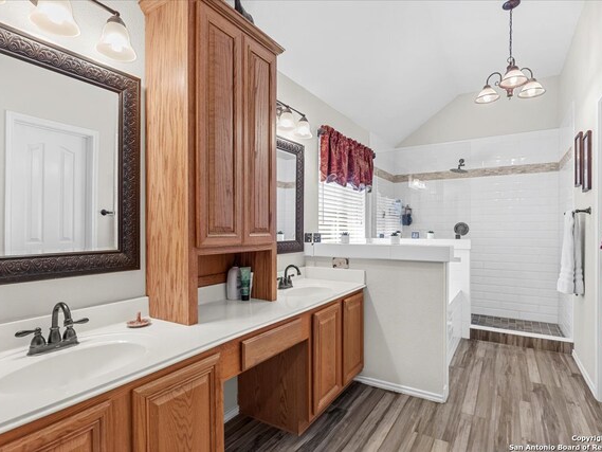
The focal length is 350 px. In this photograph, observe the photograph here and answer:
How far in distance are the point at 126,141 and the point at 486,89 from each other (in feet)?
11.0

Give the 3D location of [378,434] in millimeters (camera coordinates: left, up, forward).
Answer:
(-475, -1287, 2174)

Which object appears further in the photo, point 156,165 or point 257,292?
point 257,292

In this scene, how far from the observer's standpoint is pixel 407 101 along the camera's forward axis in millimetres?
4470

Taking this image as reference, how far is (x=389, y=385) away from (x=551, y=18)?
12.7 ft

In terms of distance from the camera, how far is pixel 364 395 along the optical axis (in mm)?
2674

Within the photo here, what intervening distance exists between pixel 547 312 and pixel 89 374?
5.11 meters

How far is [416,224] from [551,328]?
2083 millimetres

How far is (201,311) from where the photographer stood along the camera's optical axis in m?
1.93

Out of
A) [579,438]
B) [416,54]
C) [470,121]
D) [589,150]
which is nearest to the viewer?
[579,438]

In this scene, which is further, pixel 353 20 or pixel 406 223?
pixel 406 223

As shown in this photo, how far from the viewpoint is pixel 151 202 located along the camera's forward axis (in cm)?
178

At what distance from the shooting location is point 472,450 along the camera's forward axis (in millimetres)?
2021

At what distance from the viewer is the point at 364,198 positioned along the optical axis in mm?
4379

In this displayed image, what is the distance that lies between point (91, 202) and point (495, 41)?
4.37m

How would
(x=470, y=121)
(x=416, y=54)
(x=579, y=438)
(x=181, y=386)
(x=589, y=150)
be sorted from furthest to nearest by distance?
(x=470, y=121)
(x=416, y=54)
(x=589, y=150)
(x=579, y=438)
(x=181, y=386)

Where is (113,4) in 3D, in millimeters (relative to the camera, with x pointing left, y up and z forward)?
(901, 1064, 1663)

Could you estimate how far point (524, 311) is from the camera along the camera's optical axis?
15.3 ft

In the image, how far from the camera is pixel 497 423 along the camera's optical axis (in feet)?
7.51

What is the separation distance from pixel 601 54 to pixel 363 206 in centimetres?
247

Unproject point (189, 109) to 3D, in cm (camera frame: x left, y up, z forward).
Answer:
(53, 55, 164)

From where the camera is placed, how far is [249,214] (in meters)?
1.98
